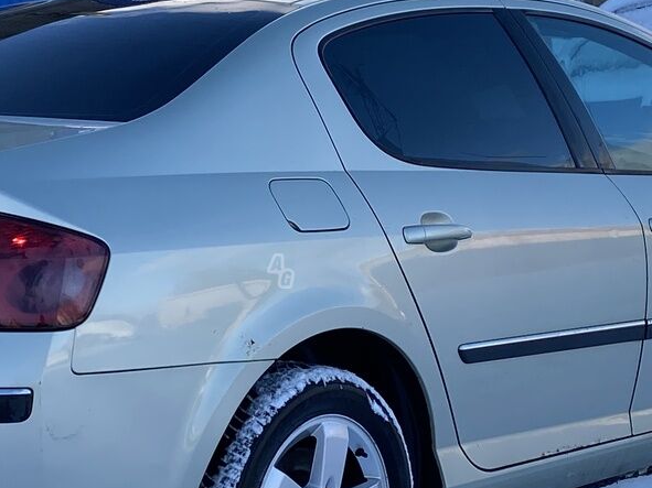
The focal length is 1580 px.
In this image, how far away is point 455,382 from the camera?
143 inches

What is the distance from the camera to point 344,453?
340 cm

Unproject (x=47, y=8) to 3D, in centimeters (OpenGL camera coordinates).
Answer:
(-74, 63, -420)

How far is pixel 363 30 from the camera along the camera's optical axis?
3.80 metres

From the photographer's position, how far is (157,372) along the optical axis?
2.99 m

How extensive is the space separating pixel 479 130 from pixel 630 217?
1.69 ft

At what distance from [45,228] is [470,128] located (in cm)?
133

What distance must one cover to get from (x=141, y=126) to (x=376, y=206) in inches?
22.8

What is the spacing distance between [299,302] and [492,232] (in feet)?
2.16

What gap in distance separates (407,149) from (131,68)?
2.18ft

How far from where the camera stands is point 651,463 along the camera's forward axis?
14.2 feet

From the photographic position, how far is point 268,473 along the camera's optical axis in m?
3.24

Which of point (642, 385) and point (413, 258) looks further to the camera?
point (642, 385)

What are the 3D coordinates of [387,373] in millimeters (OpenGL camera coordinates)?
(141, -298, -3616)

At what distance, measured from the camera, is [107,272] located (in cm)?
293

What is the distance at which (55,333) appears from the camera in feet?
9.42

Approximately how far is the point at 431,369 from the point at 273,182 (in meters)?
0.60

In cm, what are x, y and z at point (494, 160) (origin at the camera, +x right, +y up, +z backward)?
(41, 20, -388)

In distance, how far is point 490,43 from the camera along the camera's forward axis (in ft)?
13.5
